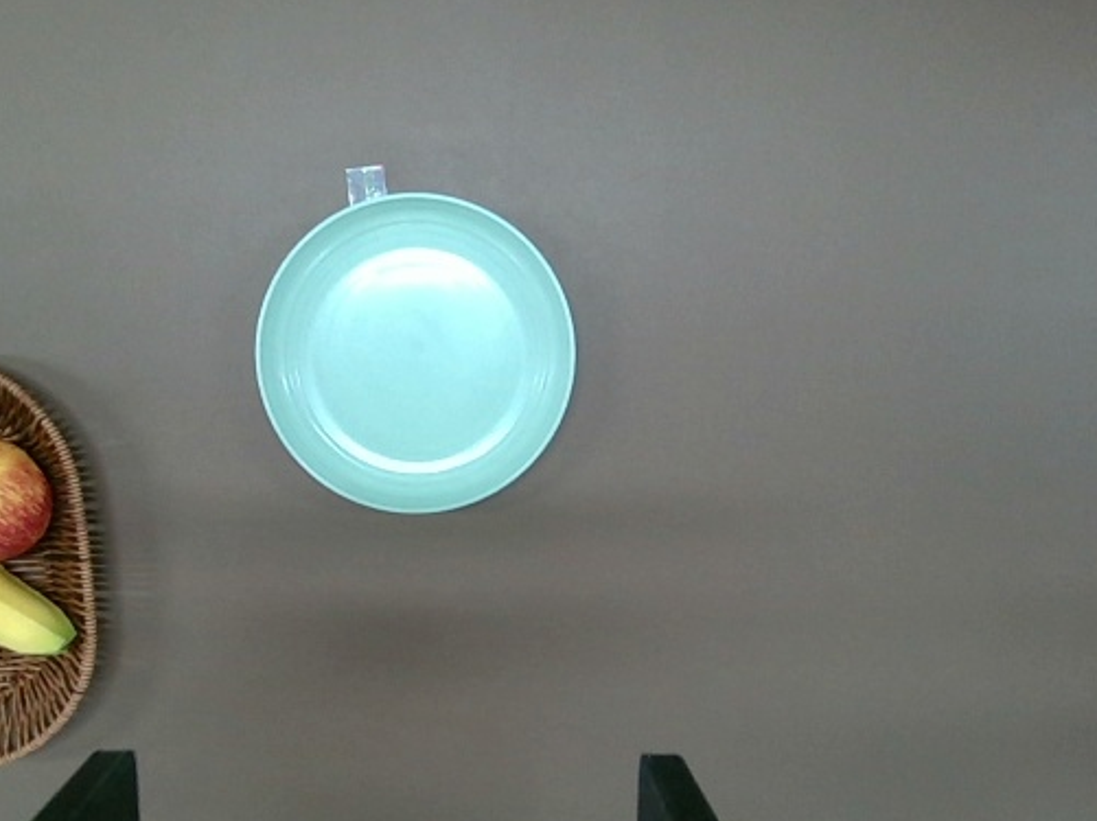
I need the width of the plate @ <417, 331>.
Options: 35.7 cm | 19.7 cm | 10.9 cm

19.7 cm

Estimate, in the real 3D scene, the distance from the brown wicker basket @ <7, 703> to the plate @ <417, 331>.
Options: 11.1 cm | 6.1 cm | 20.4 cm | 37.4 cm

37.4 cm

